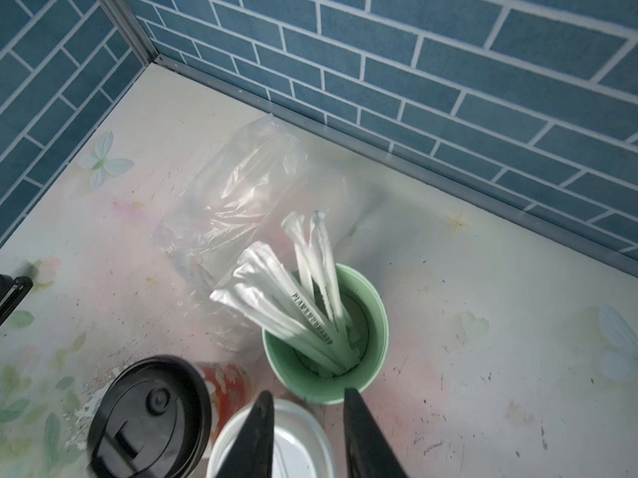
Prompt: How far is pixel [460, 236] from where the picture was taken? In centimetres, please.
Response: around 40.1 centimetres

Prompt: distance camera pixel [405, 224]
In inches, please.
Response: around 16.2 inches

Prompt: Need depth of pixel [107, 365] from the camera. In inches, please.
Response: around 14.4 inches

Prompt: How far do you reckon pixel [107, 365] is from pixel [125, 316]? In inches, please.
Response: around 2.6 inches

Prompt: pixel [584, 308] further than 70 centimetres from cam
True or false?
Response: false

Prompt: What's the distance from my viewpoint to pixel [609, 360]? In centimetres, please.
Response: around 34.7 centimetres

